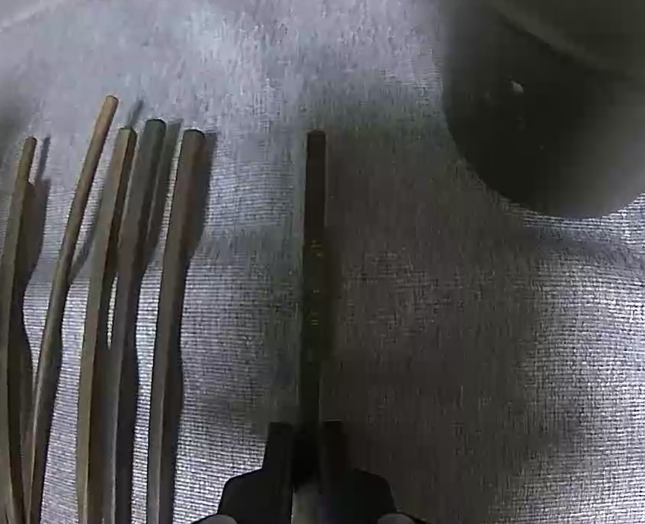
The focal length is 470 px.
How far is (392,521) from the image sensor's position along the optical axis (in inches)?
2.95

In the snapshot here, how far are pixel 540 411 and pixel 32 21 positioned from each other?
30.7 cm

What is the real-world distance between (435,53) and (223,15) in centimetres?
8.8

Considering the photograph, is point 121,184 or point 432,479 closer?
point 432,479

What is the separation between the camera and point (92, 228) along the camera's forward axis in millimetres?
154

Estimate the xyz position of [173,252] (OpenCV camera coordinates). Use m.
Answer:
(-0.047, -0.003, 0.142)

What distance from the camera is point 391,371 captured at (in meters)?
0.124

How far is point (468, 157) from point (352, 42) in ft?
0.203

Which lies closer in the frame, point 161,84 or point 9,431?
point 9,431

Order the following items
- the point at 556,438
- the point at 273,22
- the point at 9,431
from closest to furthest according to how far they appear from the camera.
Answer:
1. the point at 556,438
2. the point at 9,431
3. the point at 273,22

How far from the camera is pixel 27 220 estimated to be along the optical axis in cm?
16.2

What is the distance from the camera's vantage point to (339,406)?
124 mm

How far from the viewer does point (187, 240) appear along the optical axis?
0.476 feet

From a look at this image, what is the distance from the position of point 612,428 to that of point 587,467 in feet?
0.045

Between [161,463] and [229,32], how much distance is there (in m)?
0.159

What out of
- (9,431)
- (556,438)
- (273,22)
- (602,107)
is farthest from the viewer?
(273,22)

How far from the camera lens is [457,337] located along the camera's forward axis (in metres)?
0.124

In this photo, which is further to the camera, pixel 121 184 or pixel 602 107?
pixel 121 184

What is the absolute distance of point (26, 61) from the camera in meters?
0.195

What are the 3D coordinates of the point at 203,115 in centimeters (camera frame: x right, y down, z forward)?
(-4.2, -5.3, 15.8)

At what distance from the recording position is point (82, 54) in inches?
7.26

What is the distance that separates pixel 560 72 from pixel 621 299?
0.243ft

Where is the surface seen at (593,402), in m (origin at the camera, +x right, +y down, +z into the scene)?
(0.078, 0.037, 0.112)
